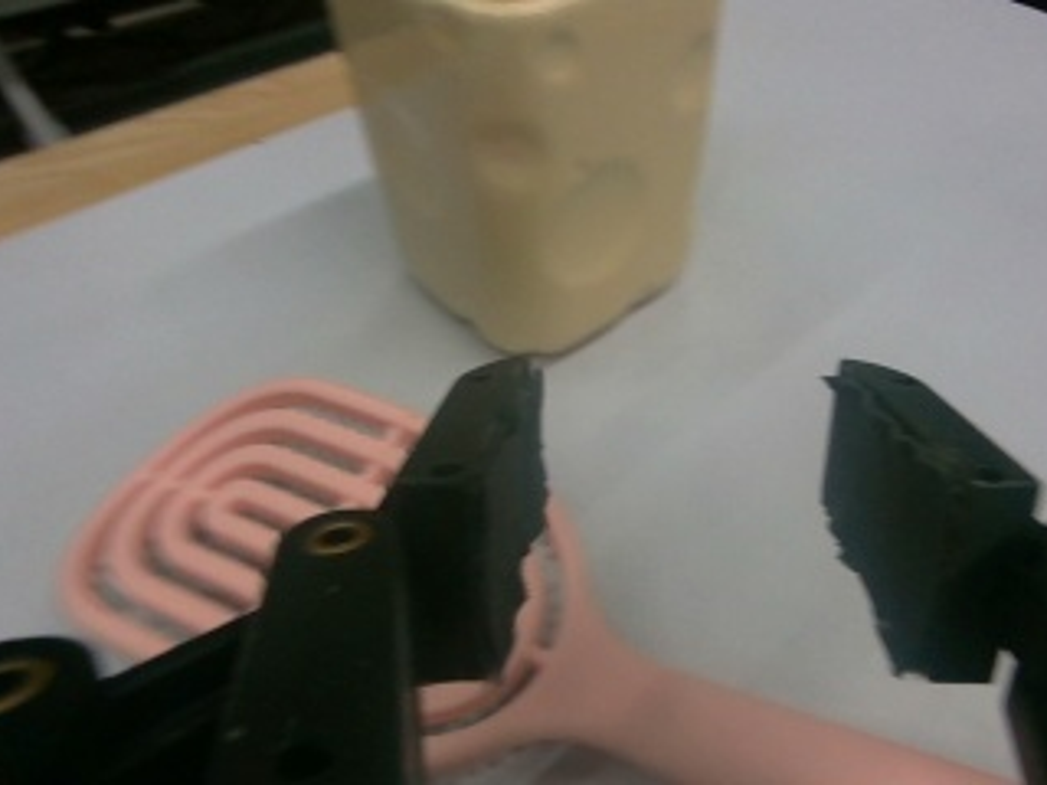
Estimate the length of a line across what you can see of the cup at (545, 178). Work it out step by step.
Real size ≈ 9.4 cm
Edges: (381, 178), (698, 178)
Apparent size = 698 - 381 = 317 px
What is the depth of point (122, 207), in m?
0.28
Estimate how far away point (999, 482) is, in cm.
7.4
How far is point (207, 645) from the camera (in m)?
0.07
